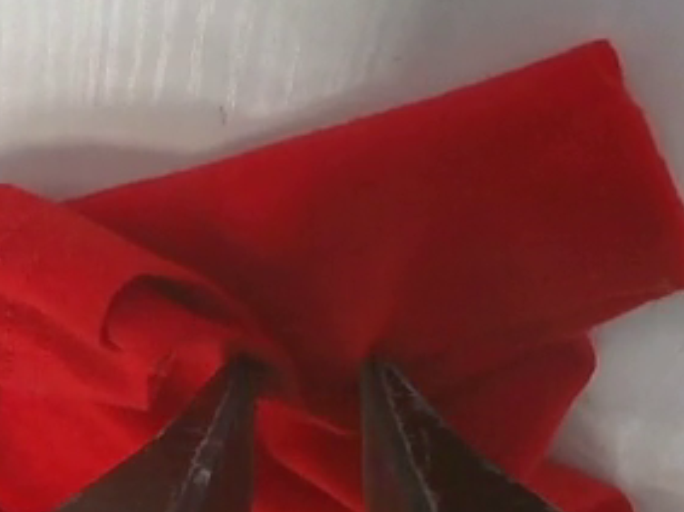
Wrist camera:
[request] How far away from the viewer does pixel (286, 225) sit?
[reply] The camera is 13.4 centimetres from pixel (286, 225).
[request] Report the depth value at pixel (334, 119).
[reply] Pixel (334, 119) sits about 12.8 centimetres away.
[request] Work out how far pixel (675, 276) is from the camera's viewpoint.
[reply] Pixel (675, 276) sits about 11.9 centimetres away.
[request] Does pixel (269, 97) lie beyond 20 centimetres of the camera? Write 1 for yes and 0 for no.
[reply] 0
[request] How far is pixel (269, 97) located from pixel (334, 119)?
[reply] That's roughly 1.0 centimetres.
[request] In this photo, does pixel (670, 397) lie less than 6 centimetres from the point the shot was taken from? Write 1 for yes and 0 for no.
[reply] 0
